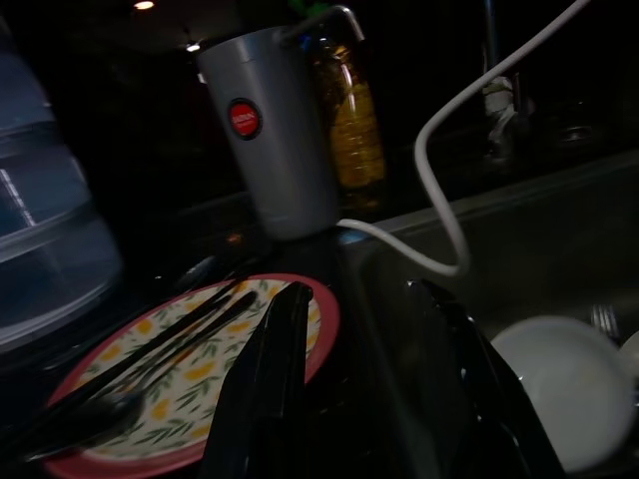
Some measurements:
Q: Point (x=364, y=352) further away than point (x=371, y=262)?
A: No.
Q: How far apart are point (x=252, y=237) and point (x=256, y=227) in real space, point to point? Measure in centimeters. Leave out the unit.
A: 3.2
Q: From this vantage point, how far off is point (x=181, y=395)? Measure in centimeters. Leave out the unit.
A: 25.8
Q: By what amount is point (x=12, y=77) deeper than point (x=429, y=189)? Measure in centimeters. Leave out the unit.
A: 9.7
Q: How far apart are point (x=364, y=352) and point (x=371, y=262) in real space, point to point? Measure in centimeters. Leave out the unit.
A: 19.7
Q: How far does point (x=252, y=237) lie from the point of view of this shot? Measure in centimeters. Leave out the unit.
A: 53.6
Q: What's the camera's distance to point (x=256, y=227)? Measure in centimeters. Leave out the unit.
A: 56.6
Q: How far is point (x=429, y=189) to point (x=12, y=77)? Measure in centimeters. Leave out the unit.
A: 46.8
